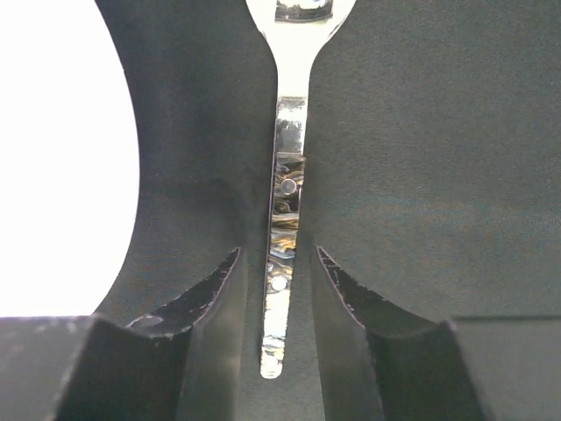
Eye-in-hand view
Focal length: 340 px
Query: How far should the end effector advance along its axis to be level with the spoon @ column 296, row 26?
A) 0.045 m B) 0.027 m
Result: A
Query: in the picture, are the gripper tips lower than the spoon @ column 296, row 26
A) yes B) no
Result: A
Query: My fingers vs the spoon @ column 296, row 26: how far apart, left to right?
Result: right 0.007 m
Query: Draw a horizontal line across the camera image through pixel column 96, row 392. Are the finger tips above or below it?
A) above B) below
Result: A
